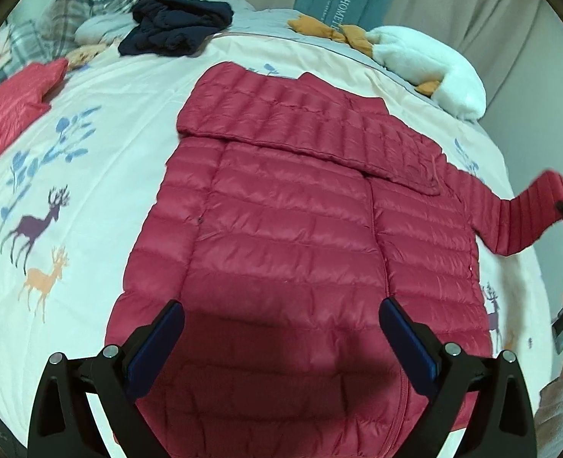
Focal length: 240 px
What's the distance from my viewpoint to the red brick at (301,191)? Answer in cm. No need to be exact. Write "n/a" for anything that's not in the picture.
n/a
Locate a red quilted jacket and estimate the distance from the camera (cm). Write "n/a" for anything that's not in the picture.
(286,234), 19cm
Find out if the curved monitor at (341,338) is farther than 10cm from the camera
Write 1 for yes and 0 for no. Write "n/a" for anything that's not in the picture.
n/a
